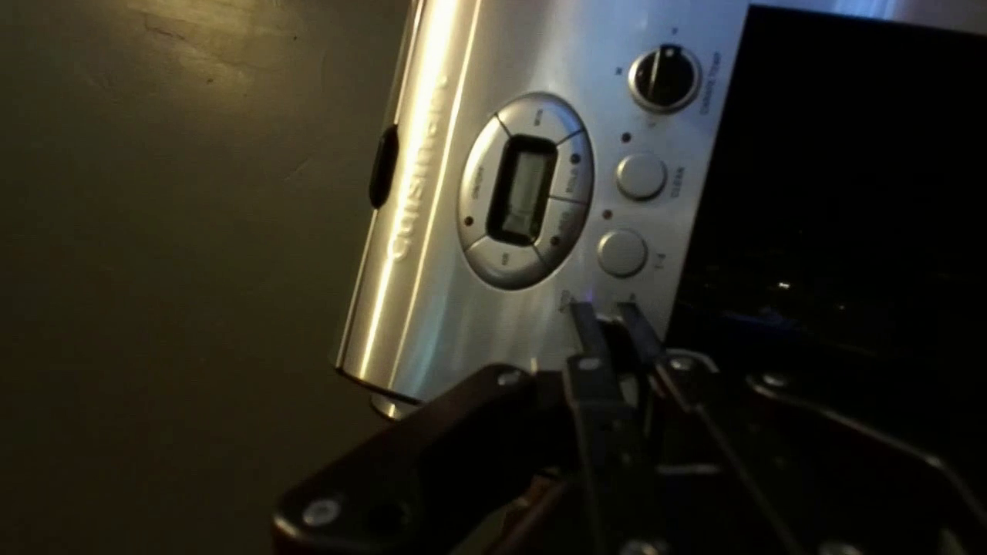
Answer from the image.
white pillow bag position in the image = Not in view.
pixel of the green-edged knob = Not in view.
the black knob width estimate = 20 mm.
the coffee maker at pixel <456, 307> range from camera = 184 mm.
